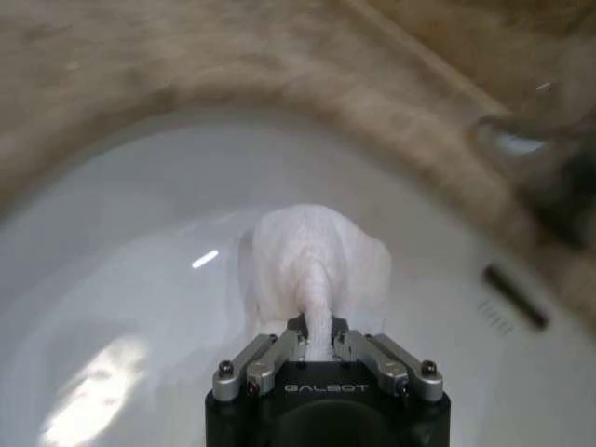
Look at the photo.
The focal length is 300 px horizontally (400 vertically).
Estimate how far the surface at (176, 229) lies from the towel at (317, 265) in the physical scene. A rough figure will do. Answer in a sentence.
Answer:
The actual distance between the towel at (317, 265) and the surface at (176, 229) is close to 122 millimeters.
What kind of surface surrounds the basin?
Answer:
The basin is surrounded by a brownish, stone-like countertop.
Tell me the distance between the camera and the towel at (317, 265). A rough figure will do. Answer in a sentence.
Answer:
Relative to the camera, the towel at (317, 265) sits at a depth of 215 millimeters.
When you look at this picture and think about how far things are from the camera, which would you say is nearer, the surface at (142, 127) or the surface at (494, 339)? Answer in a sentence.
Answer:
Checking the surface at (142, 127) against the surface at (494, 339), the one with less depth is the surface at (142, 127).
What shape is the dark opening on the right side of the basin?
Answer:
It is a narrow, elongated slot.
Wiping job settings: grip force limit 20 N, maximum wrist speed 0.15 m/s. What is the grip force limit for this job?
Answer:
The grip force limit is 20 N.
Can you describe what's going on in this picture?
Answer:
A black and silver gripper is holding a piece of soft white material against the inside of a glossy white basin. A brownish stone-like counter surrounds the basin, and a blurry metallic fixture is at the right.
